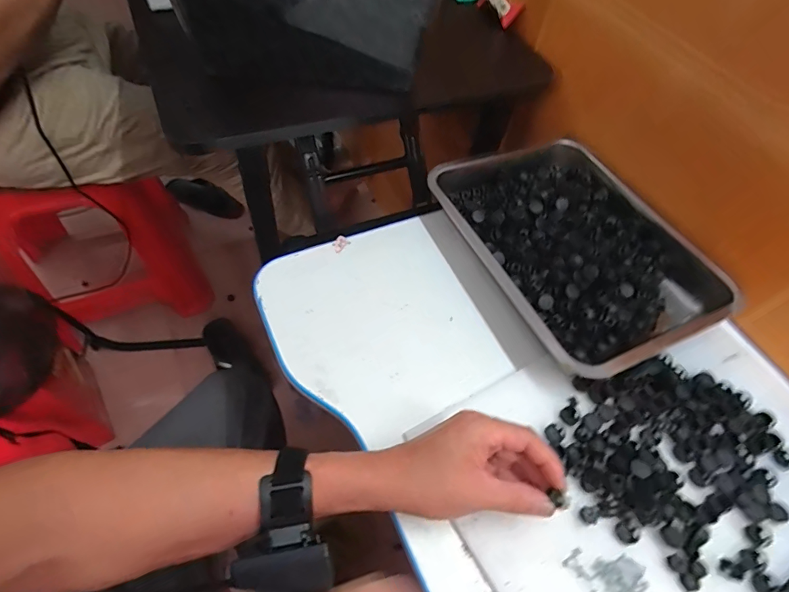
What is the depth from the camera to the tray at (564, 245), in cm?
51.5
